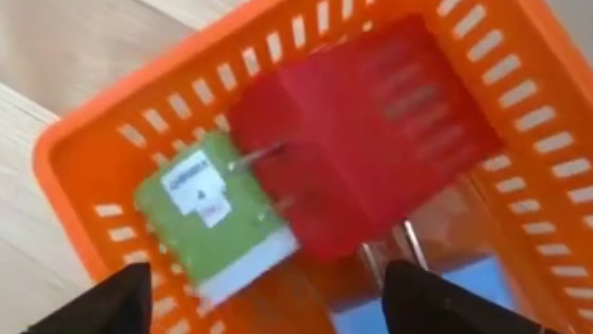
If you were aiming the camera, would you swing it right or left to put the orange bin at (558,231) dead centre?

right

Is the red block at (359,148)'s pixel column index in the image higher than the green plug at (213,215)'s?

yes

In the camera's image, would moving the red block at (359,148) straight to the right head it toward the green plug at (213,215)?

no

